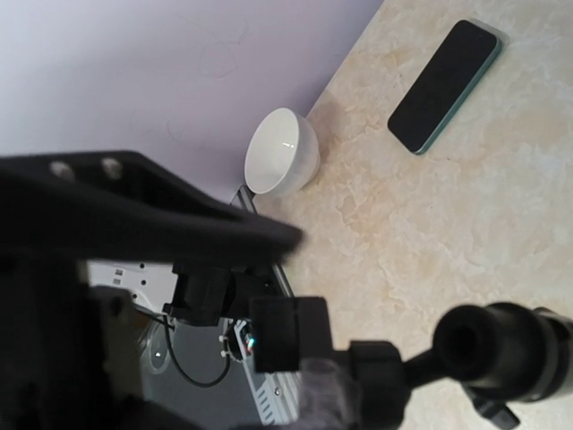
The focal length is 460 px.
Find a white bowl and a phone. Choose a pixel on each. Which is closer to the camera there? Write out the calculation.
White bowl: pixel (271, 151), depth ≈ 63.1 cm
Phone: pixel (470, 48), depth ≈ 42.9 cm
Comparison: 42.9 < 63.1
Closer to the camera: phone
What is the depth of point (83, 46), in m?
0.536
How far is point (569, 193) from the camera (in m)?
0.326
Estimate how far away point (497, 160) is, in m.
0.388
